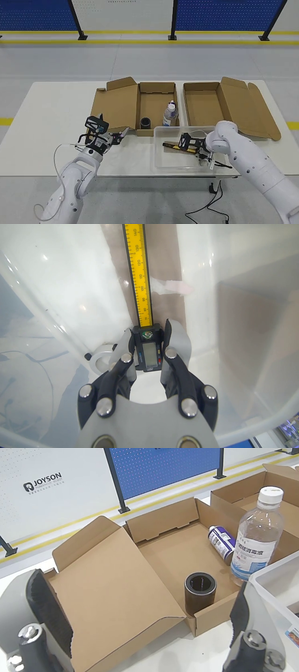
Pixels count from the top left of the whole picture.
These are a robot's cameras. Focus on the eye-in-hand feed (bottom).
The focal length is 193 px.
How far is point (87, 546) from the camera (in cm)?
49.3
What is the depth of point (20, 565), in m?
2.06
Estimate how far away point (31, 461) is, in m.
1.87
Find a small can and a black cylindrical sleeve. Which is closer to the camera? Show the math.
Small can: pixel (220, 541), depth ≈ 42.1 cm
Black cylindrical sleeve: pixel (199, 591), depth ≈ 29.9 cm
Comparison: 29.9 < 42.1
Closer to the camera: black cylindrical sleeve
